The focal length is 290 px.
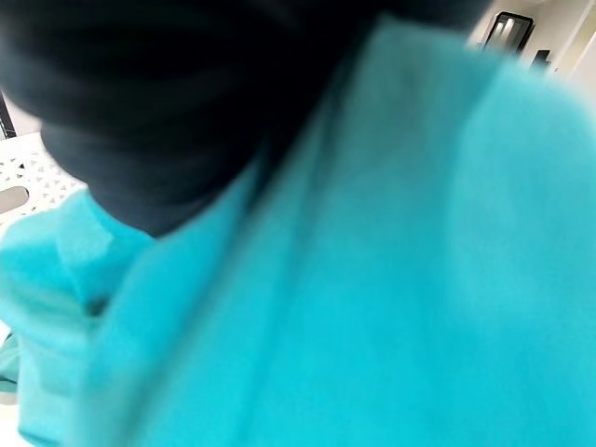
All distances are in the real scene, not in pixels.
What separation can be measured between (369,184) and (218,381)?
0.242 ft

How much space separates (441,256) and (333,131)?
4.9cm

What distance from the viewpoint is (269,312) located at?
8.8cm

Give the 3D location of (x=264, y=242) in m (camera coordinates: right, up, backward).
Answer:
(-0.006, -0.002, -0.091)

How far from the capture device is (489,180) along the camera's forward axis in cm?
8.6

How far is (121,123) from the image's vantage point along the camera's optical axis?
0.08 metres

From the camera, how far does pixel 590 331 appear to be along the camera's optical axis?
70mm

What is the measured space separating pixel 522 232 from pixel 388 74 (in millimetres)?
61

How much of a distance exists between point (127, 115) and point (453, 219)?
0.305 ft

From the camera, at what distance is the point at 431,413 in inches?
2.99

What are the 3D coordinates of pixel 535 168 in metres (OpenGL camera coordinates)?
(0.074, 0.020, -0.086)

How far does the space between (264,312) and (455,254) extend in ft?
0.19

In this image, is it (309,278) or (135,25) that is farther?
(309,278)

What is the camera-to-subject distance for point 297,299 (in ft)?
0.29

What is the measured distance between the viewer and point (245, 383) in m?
0.08

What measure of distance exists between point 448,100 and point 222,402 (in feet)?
0.36

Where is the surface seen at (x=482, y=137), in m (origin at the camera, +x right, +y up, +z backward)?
(0.059, 0.030, -0.087)

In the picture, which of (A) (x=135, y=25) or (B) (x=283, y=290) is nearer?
(A) (x=135, y=25)

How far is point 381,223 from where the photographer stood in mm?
88

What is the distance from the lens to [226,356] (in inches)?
3.43
